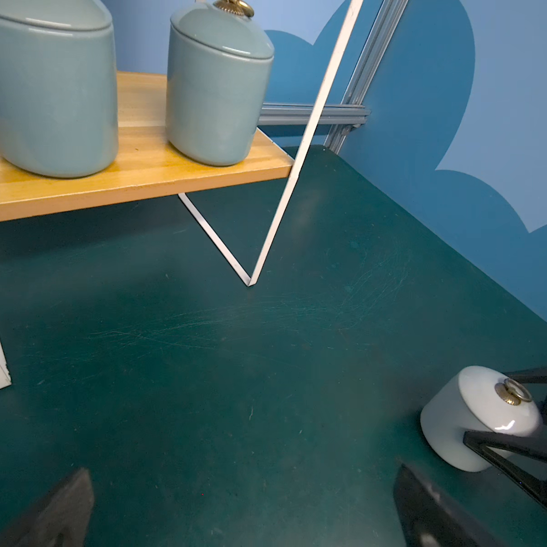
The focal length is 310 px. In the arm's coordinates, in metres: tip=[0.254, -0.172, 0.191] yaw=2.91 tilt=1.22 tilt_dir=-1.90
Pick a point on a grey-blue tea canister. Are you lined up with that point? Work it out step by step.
Grey-blue tea canister: pixel (36, 48)
Going straight down, the gripper lands at: (181, 542)
Gap right in the picture ~ -0.110 m
Gap up in the picture ~ 0.152 m
Picture right, in the arm's axes = (cos(yaw), sin(yaw)) = (cos(2.91), sin(2.91)) = (-0.973, 0.230)
Picture up, in the arm's axes = (-sin(yaw), cos(yaw)) = (-0.230, -0.973)
Move = gap right * picture right + gap up * picture up = -0.110 * (-0.973, 0.230) + 0.152 * (-0.230, -0.973) = (0.072, -0.173) m
Goal = tip + move = (0.254, -0.172) + (0.072, -0.173) = (0.326, -0.345) m
Length of the move = sqrt(0.072**2 + (-0.173)**2) = 0.187 m
Lined up (within 0.02 m)? 0.187 >= 0.02, so no
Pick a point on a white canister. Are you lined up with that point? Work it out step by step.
White canister: pixel (482, 401)
Going straight down, the gripper lands at: (181, 542)
Gap right in the picture ~ 0.253 m
Gap up in the picture ~ 0.094 m
Picture right, in the arm's axes = (cos(yaw), sin(yaw)) = (cos(2.91), sin(2.91)) = (-0.973, 0.230)
Picture up, in the arm's axes = (-sin(yaw), cos(yaw)) = (-0.230, -0.973)
Move = gap right * picture right + gap up * picture up = 0.253 * (-0.973, 0.230) + 0.094 * (-0.230, -0.973) = (-0.268, -0.033) m
Goal = tip + move = (0.254, -0.172) + (-0.268, -0.033) = (-0.014, -0.205) m
Length of the move = sqrt((-0.268)**2 + (-0.033)**2) = 0.270 m
Lined up (within 0.02 m)? 0.270 >= 0.02, so no
